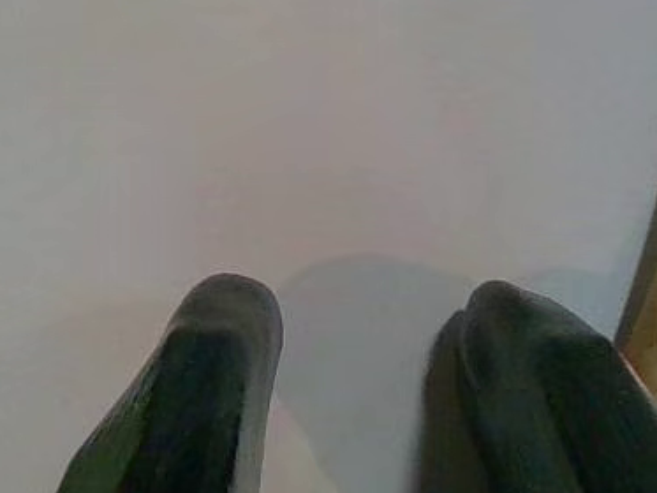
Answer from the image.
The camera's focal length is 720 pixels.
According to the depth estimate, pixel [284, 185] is 11.9 cm from the camera.
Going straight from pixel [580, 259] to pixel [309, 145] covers 4.7 cm.
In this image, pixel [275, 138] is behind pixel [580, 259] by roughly 2.3 cm.
